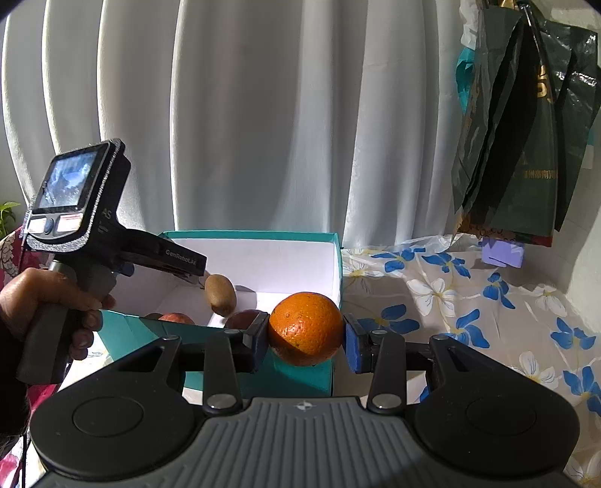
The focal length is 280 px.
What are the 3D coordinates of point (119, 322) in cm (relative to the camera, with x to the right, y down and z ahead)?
(-19.2, 7.3, 24.0)

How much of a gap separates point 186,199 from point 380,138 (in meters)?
0.377

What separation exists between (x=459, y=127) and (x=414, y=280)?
0.323 meters

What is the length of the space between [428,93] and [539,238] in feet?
1.082

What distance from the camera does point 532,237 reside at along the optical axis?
308 millimetres

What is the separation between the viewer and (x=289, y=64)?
41.4 cm

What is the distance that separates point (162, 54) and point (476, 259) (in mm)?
746

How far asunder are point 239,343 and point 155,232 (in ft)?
1.649

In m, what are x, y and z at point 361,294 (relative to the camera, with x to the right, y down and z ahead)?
(0.093, 0.068, 0.444)

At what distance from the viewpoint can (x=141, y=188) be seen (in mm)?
460

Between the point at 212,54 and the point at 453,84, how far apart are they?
0.445m

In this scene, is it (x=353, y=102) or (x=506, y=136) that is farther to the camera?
(x=353, y=102)

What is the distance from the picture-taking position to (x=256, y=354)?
0.095 meters

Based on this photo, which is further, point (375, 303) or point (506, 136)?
point (375, 303)

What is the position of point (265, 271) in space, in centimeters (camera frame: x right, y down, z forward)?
(-6.0, 3.0, 43.4)

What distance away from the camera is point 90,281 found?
0.529 ft

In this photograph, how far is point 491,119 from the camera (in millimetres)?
262

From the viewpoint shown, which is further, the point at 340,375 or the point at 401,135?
the point at 401,135

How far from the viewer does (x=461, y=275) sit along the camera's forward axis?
0.479 m

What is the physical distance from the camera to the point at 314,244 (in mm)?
403

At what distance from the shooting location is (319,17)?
359mm
